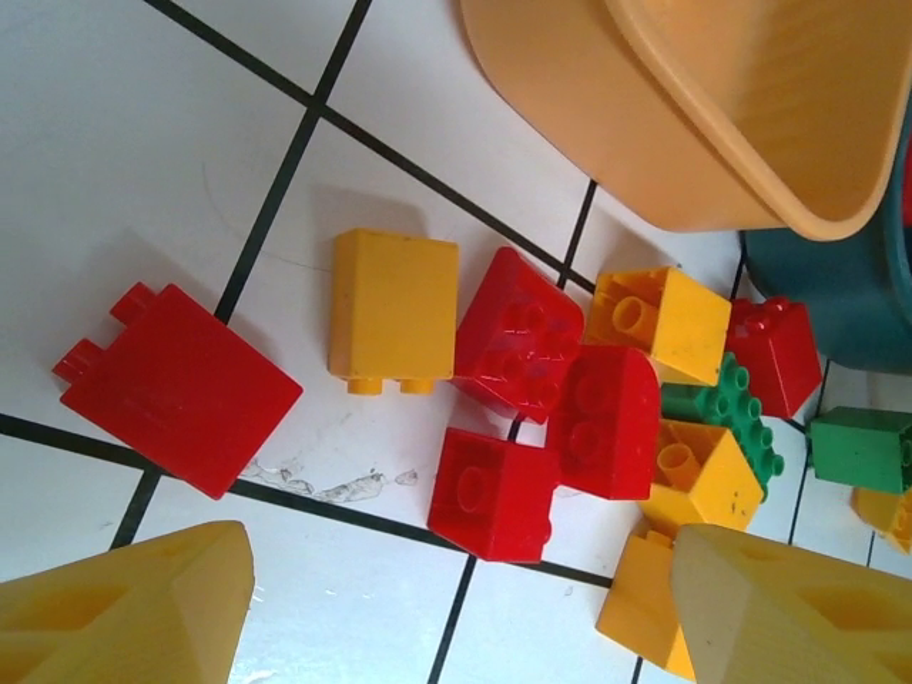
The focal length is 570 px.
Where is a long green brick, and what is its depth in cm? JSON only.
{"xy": [859, 445], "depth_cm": 27.4}
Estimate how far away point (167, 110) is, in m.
0.132
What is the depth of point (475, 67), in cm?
17.9
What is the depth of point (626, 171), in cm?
18.5
